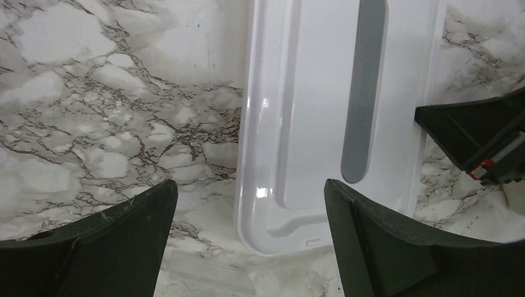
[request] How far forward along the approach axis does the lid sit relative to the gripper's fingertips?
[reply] about 0.090 metres
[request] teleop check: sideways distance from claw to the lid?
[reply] 0.066 metres right
